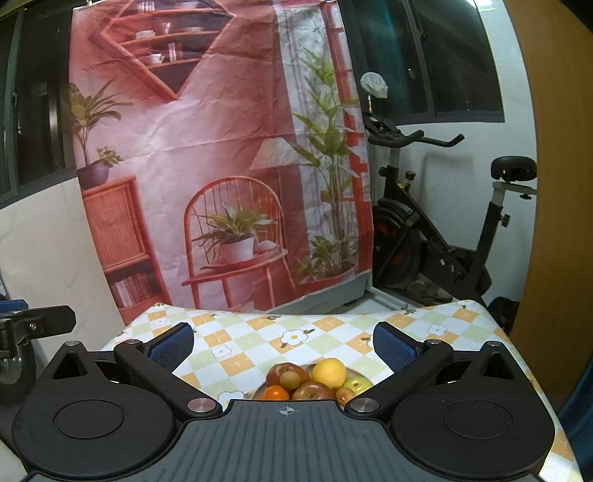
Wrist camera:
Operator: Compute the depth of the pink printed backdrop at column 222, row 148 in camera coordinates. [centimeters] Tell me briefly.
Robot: Depth: 93.7 centimetres.
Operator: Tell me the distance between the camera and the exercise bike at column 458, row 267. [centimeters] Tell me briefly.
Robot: 102.4 centimetres from the camera.
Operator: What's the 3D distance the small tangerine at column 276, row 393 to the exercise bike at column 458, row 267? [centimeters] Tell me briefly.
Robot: About 103.5 centimetres, straight-line.
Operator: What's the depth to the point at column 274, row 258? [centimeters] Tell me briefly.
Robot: It's roughly 115.6 centimetres from the lens.
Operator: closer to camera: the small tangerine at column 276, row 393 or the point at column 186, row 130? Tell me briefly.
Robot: The small tangerine at column 276, row 393.
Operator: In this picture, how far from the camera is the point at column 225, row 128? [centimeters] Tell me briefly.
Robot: About 91.9 centimetres.
